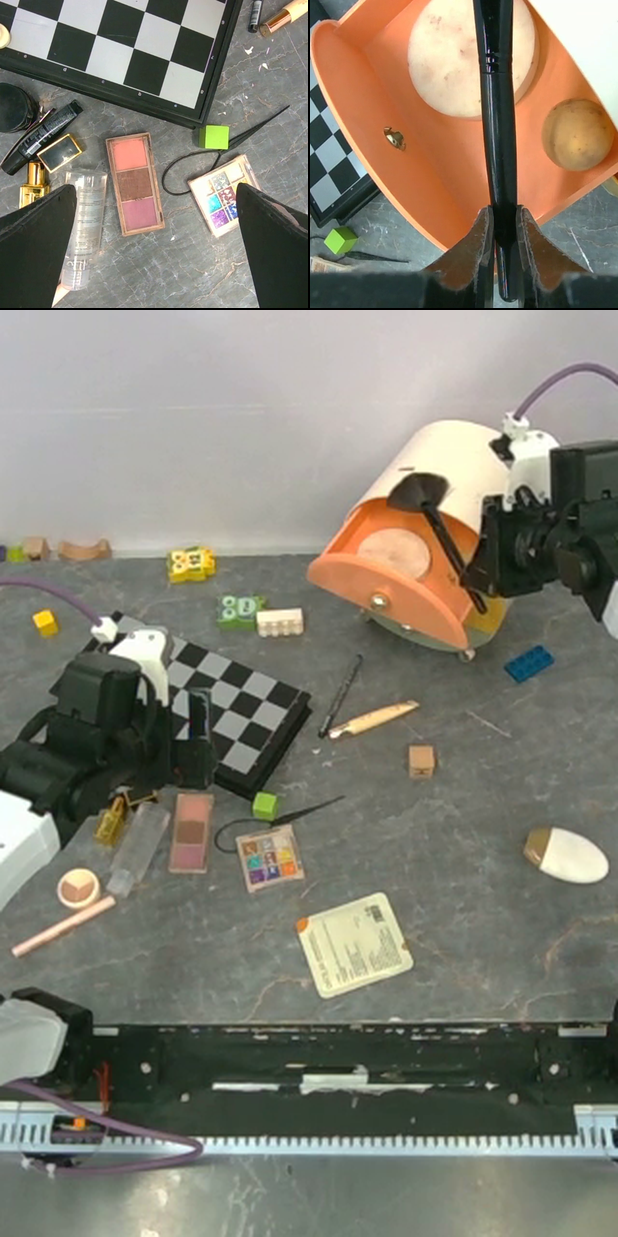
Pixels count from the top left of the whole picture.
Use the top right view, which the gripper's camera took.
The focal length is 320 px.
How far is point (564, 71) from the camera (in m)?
0.195
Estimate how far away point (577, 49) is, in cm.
12.8
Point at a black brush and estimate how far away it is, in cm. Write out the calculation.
Position in the image: (493, 111)
Opposite edges: (485, 150), (516, 150)
Size in pixels = 516 - 485 = 31 px
Actual size: about 1.3 cm
Distance from the camera = focal length * actual size / size in pixels = 320 * 1.3 / 31 = 13.4 cm
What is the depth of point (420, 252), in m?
0.412
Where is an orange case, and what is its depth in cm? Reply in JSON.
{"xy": [353, 96], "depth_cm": 18.3}
